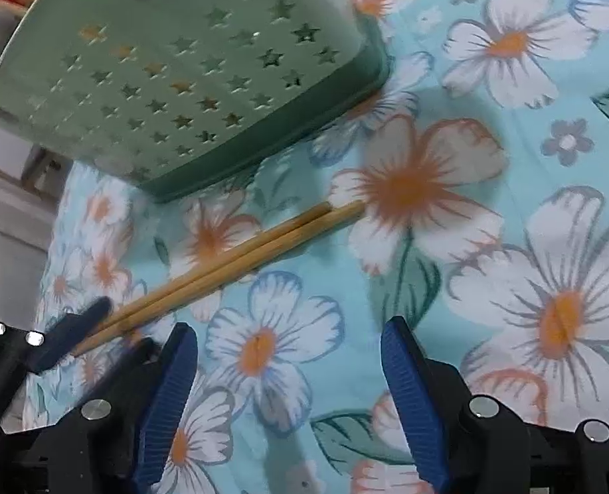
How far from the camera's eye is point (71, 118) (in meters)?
0.174

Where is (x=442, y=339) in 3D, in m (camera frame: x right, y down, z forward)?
(0.043, 0.029, 0.120)

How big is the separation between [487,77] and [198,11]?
0.113 m

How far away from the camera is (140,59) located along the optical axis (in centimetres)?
14.7

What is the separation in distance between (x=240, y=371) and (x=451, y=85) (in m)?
0.146

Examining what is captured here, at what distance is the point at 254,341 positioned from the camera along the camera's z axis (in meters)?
0.166

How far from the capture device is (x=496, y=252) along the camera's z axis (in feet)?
0.387

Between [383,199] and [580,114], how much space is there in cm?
8.1

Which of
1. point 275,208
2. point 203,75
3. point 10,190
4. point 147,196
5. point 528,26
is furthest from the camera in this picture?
point 10,190

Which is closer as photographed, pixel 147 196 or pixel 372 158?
pixel 372 158

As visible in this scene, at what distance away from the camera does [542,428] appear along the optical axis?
73 millimetres

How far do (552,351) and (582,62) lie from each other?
0.101 m

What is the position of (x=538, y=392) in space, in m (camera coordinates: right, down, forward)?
(0.065, 0.041, 0.095)

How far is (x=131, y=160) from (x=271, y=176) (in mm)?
89

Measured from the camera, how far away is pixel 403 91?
0.538 feet

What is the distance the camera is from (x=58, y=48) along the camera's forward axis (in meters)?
0.130

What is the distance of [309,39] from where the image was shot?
0.157 meters

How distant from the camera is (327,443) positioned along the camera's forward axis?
0.425ft

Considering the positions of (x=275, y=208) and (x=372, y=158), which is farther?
(x=275, y=208)

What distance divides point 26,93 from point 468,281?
0.662 feet

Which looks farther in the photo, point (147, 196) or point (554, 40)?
point (147, 196)

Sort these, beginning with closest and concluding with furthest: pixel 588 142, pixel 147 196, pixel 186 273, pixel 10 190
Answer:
pixel 588 142
pixel 186 273
pixel 147 196
pixel 10 190

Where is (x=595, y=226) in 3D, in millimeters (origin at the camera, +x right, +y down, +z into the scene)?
(86, -5, 98)
